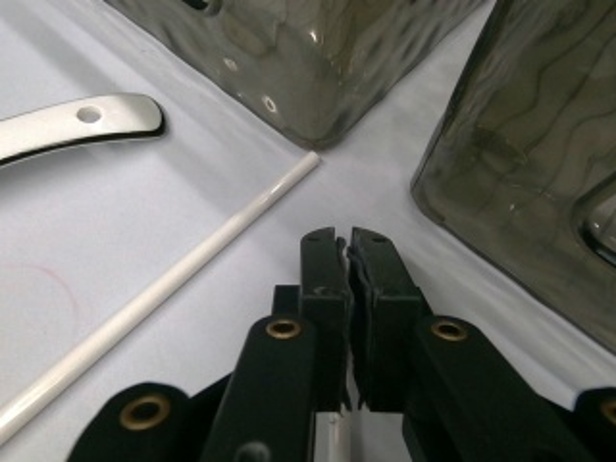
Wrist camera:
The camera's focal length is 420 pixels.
Going straight from the spoon at pixel (16, 141) to the white chopstick at pixel (131, 318) covers 6 cm.
The distance between the lens and the spoon at pixel (16, 141) is 11 cm.
The white chopstick at pixel (131, 318) has a depth from the camera of 11 cm.
The distance between the camera and the surface at (480, 77) comes out to 8 cm.
Between the surface at (106, 31) and the surface at (564, 81), the object deeper in the scene is the surface at (106, 31).
A string stretched from the surface at (480, 77) to the surface at (366, 283) would measure 4 cm.
